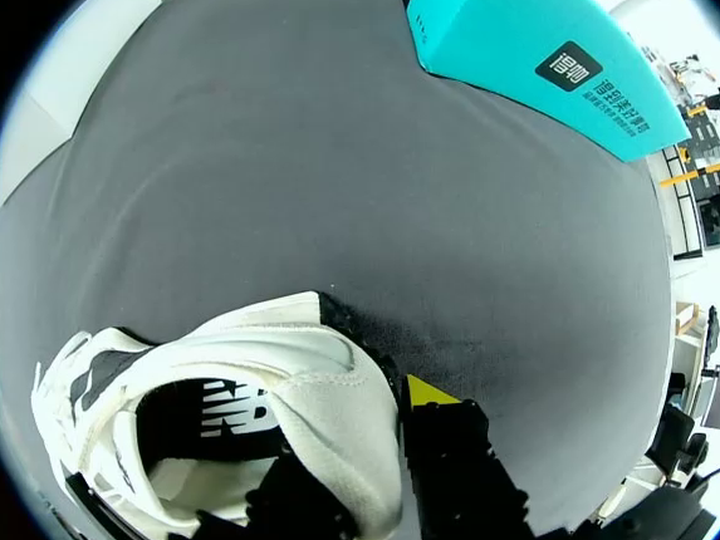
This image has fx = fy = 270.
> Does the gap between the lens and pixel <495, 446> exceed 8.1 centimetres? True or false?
True
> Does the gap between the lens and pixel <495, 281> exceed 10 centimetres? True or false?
True
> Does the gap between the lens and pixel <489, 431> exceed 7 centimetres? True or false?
True
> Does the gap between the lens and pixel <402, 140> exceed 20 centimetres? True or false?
False
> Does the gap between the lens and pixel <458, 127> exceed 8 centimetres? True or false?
True
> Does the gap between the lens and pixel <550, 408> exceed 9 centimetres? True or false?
True
